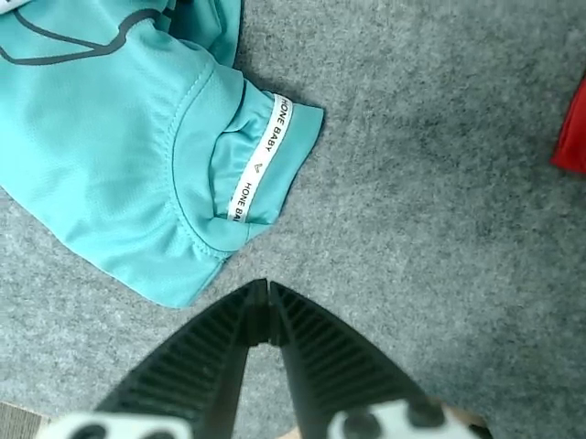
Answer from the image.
How far apart are the teal shirt located at (x=111, y=155) and point (x=345, y=270) in real space, point to point, in cm? 13.5 centimetres.
Compute the depth of the teal shirt located at (x=111, y=155) in camera coordinates. In cm, please. 19.9 centimetres.
Point (x=385, y=120) vs point (x=160, y=385): how much deeper into the scene is the first, in cm? 13.0 centimetres.
Find out if point (x=239, y=242) is farther than 46 centimetres from the camera
Return a boolean. False
